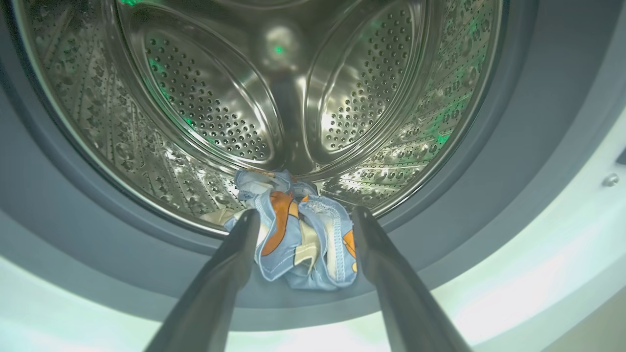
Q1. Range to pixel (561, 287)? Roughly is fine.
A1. The camera depth at pixel (561, 287) is 16 cm.

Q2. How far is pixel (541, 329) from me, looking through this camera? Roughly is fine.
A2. From the viewpoint of this photo, pixel (541, 329) is 17 cm away.

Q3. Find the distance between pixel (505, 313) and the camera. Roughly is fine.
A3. In this image, the depth of pixel (505, 313) is roughly 17 cm.

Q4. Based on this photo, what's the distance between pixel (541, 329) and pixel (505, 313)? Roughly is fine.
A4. A string stretched from pixel (541, 329) to pixel (505, 313) would measure 3 cm.

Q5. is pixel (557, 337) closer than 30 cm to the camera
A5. Yep.

